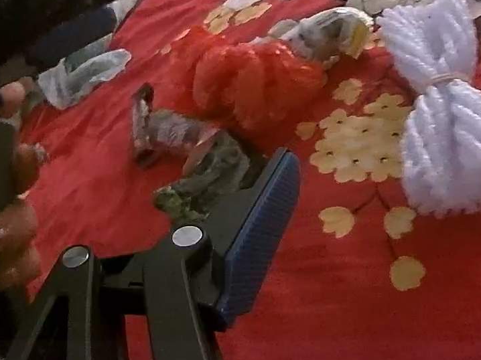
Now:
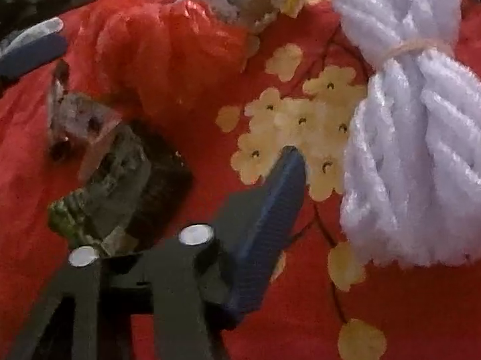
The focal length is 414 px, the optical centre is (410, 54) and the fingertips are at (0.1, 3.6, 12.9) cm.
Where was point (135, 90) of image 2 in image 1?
[232, 107]
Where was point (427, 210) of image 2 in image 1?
[455, 171]
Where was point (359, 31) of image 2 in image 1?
[407, 68]
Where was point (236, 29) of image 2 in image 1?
[314, 65]
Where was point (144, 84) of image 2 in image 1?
[240, 103]
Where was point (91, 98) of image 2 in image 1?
[181, 114]
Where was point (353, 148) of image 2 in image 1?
[408, 137]
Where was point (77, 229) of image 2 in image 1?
[184, 206]
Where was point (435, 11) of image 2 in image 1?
[459, 54]
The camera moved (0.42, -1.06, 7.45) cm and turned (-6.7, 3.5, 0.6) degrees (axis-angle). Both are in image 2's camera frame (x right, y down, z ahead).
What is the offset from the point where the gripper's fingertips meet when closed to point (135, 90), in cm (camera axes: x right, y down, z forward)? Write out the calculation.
In image 1: (232, 107)
Lens distortion: too large to triangulate
Estimated depth ≈ 17.2 cm
Right of the camera ≈ -13.6 cm
Down from the camera ≈ 1.8 cm
Offset = (right, down, depth) − fingertips = (-13.6, 1.8, 17.2) − (0.1, 3.6, 12.9) = (-13.7, -1.8, 4.3) cm
Would closing now pinch that exact spot? no
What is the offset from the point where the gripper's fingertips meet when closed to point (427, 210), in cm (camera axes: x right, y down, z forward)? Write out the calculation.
In image 1: (455, 171)
Lens distortion: small
With the camera's turn undone = (455, 171) rotated by (6.7, -3.5, -0.6) degrees = (430, 119)
Parallax in y = 119 − 210 = -91 px
Pixels from centre = 119 − 54 = 65 px
Depth = (focal length × move down − pixels from centre × move ahead) / parallax = (414 × (-1.06) − 65 × 7.45) / (-91) = (-438.84 − 484.25) / (-91) = -923.09 / (-91) = 10.1 cm
Right of the camera ≈ 0.4 cm
Down from the camera ≈ 4.0 cm
Offset = (right, down, depth) − fingertips = (0.4, 4.0, 10.1) − (0.1, 3.6, 12.9) = (0.3, 0.4, -2.8) cm
Would closing now pinch that exact spot? maybe
